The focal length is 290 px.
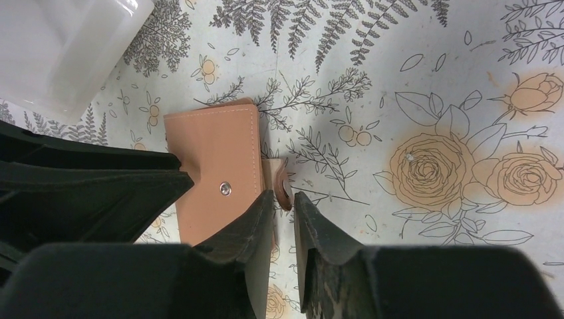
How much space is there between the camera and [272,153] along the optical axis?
0.616ft

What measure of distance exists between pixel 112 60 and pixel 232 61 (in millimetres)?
83

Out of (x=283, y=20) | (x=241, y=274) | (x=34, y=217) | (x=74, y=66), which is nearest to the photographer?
(x=241, y=274)

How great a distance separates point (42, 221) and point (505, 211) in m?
0.226

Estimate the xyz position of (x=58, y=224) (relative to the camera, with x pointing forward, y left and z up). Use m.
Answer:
(0.142, 0.113, -0.031)

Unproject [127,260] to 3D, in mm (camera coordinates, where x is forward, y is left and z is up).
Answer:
(32, 18, -11)

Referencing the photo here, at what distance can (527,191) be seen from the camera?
13.6 centimetres

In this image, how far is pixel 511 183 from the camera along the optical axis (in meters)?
0.139

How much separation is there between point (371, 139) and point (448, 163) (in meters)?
0.041

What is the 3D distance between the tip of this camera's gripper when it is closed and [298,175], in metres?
0.036

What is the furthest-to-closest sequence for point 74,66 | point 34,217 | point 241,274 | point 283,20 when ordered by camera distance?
point 74,66 > point 283,20 > point 34,217 > point 241,274

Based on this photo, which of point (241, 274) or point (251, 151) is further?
point (251, 151)

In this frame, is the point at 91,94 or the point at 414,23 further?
the point at 91,94

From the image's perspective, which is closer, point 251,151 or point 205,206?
point 251,151

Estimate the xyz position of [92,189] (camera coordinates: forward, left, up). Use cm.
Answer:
(14.6, 9.8, -1.4)

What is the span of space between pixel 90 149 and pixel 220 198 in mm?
81

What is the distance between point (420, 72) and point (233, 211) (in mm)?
135

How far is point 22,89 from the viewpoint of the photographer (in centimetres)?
20.0

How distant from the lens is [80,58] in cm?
19.0

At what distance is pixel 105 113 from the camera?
24.6 cm

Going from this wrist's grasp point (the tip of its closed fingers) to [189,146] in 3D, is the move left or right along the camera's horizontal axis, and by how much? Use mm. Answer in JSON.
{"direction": "left", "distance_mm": 64}

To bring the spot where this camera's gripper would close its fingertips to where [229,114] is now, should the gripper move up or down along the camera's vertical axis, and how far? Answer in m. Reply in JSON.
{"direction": "up", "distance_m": 0.048}

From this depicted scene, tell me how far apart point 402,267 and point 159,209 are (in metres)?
0.172

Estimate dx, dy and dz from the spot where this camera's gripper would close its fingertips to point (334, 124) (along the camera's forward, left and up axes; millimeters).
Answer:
(19, -30, 41)

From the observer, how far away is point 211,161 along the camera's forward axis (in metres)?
0.188

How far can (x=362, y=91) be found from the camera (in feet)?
0.524

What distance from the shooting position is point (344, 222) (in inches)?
6.91
